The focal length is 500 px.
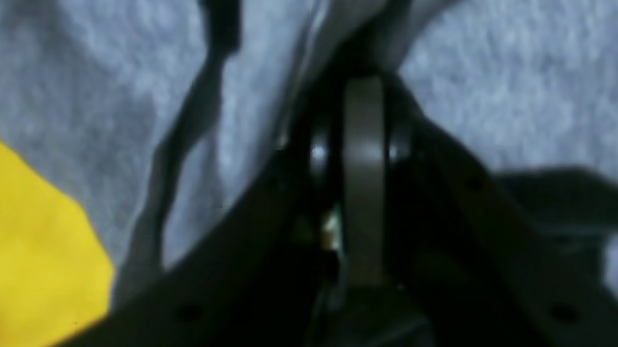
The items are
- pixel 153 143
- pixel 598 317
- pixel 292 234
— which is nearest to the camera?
pixel 598 317

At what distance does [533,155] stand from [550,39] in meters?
0.027

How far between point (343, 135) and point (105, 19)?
76 millimetres

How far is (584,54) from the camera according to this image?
4.04 inches

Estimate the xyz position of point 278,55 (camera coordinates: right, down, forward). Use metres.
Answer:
(-0.006, -0.023, 0.098)

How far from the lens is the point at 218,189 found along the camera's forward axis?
11.9cm

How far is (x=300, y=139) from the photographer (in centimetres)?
10.0

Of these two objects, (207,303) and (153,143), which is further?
(153,143)

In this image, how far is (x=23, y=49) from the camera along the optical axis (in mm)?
136

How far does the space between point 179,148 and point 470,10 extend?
3.01 inches

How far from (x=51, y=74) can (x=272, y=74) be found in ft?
0.224

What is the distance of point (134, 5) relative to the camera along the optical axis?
5.04 inches

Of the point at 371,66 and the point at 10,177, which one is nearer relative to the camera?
the point at 371,66

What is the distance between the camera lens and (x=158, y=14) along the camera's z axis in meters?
0.125

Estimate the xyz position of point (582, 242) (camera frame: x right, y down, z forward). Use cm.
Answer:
(6.1, 1.6, 10.5)

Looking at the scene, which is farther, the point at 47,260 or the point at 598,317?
the point at 47,260

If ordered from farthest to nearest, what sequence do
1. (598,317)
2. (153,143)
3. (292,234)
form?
(153,143), (292,234), (598,317)

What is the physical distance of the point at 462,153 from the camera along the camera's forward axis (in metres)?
0.089

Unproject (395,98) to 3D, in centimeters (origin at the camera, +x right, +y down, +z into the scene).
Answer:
(1.8, -1.5, 10.0)

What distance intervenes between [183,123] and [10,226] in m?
0.064

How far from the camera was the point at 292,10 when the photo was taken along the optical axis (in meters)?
0.094

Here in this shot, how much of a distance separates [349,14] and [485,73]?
0.036m

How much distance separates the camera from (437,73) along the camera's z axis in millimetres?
111
